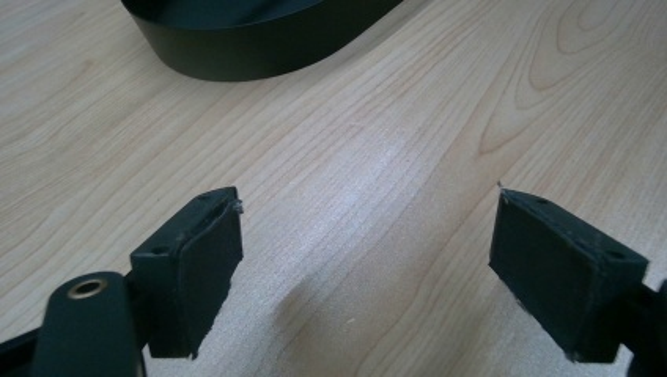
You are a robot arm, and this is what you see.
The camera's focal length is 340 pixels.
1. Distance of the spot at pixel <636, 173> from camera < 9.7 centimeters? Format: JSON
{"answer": false}
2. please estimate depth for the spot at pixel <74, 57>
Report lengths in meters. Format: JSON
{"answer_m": 0.217}
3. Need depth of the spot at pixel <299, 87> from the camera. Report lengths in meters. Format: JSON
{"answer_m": 0.176}
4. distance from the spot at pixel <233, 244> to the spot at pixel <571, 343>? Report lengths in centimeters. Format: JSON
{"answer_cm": 7.9}
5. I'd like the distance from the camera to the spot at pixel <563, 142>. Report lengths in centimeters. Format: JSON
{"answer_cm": 13.9}
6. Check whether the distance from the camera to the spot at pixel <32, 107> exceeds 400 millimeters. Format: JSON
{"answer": false}
